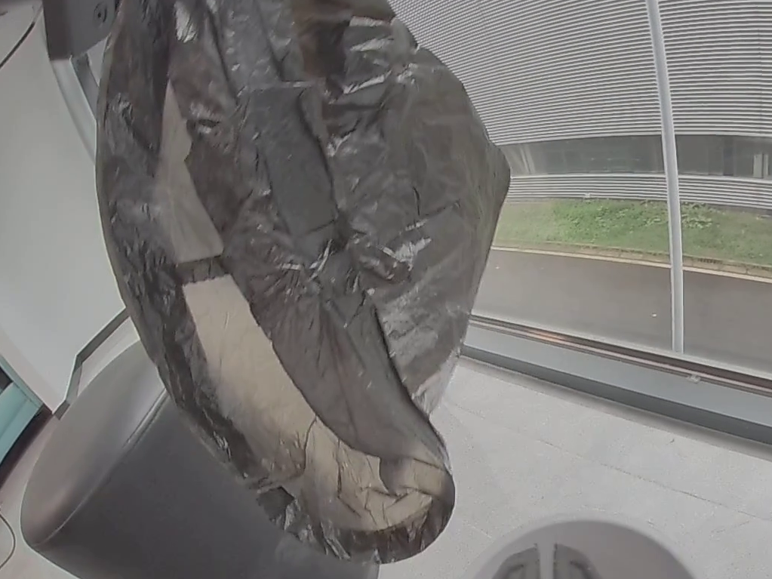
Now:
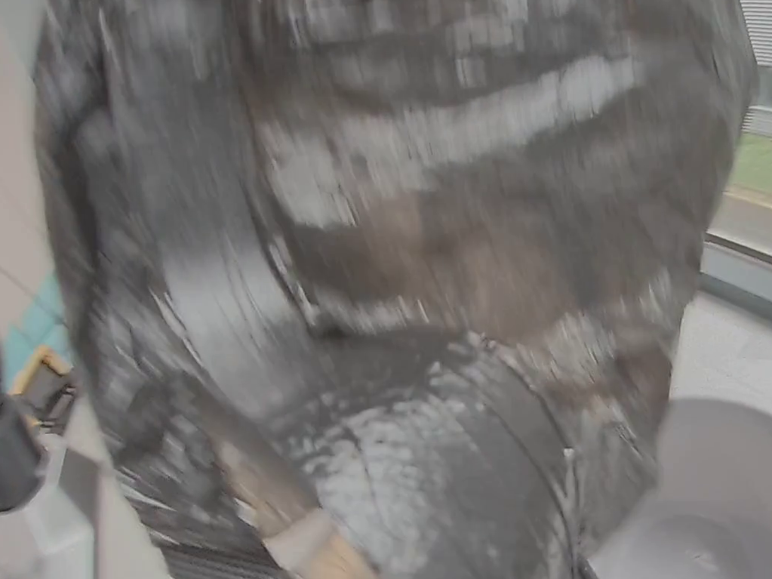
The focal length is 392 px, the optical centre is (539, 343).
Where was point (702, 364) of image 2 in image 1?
[585, 465]
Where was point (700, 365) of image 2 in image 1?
[582, 468]
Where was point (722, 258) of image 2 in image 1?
[588, 359]
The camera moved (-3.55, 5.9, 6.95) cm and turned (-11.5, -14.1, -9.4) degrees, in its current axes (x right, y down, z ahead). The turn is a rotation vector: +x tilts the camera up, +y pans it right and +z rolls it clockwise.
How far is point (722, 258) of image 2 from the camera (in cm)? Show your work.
In image 1: (588, 359)
Lens distortion: too large to triangulate
Depth: about 61.9 cm
